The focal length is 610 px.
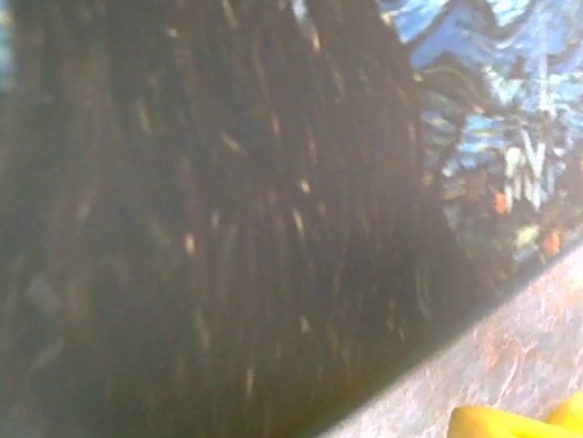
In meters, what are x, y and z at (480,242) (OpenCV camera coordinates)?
(0.022, 0.003, 0.073)

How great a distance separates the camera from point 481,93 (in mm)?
70

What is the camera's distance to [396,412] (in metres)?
0.216

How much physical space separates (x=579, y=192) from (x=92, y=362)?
3.46 inches

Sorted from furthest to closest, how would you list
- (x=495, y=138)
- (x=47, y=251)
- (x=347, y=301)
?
(x=495, y=138), (x=347, y=301), (x=47, y=251)

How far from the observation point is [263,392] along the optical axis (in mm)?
47

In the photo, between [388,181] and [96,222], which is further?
[388,181]

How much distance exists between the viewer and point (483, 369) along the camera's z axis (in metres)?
0.272

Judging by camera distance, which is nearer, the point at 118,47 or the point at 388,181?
the point at 118,47

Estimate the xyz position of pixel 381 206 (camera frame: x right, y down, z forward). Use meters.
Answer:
(0.008, -0.001, 0.056)

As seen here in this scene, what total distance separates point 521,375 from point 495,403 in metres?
0.033

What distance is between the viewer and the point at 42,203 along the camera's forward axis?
3.1 centimetres

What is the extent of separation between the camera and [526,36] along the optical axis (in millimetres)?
79

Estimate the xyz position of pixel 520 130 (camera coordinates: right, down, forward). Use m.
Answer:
(0.029, -0.011, 0.079)

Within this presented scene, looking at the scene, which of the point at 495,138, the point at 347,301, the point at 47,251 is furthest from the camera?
the point at 495,138

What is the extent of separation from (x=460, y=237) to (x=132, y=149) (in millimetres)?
45

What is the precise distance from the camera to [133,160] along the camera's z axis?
3.5 centimetres

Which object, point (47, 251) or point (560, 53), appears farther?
point (560, 53)

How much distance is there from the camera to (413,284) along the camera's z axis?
0.205ft

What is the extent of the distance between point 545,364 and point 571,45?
11.11 inches

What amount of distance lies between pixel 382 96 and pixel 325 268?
0.054 feet

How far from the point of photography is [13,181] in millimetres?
30

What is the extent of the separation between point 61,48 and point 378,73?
0.030 meters
